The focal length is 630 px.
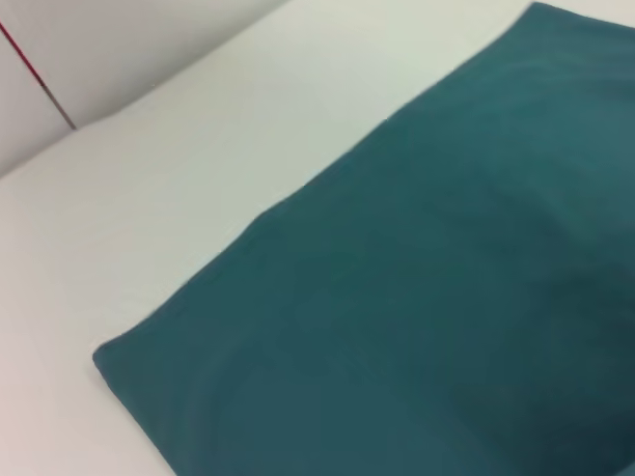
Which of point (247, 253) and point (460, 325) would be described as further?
point (247, 253)

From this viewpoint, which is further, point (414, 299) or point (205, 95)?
point (205, 95)

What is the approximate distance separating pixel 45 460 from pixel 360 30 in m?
0.542

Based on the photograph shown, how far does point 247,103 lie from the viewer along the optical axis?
70.0 centimetres

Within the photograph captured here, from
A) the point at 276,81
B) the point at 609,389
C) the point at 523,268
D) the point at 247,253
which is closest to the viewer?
the point at 609,389

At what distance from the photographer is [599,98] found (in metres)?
0.503

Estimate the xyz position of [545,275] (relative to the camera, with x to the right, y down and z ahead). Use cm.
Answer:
(14.4, 2.4, 40.4)

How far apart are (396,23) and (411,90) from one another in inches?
5.68

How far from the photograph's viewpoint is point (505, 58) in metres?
0.584

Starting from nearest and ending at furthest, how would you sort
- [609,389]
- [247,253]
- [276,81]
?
[609,389]
[247,253]
[276,81]

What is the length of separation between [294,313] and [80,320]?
0.197 metres

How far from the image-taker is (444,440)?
348 millimetres

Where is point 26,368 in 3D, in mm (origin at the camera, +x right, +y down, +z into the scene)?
(-233, 105, 509)

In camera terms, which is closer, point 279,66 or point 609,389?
point 609,389

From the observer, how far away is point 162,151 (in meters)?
0.683

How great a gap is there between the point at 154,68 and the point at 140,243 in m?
0.317

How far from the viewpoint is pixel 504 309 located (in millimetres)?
396

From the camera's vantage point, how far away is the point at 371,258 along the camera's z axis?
46.6cm

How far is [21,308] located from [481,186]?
1.349 feet

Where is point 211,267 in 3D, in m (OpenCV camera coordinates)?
(-0.087, 0.024, 0.518)

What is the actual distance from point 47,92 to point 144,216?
24.8 centimetres

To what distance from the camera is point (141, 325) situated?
19.62 inches

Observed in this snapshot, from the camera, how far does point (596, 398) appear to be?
0.337 meters
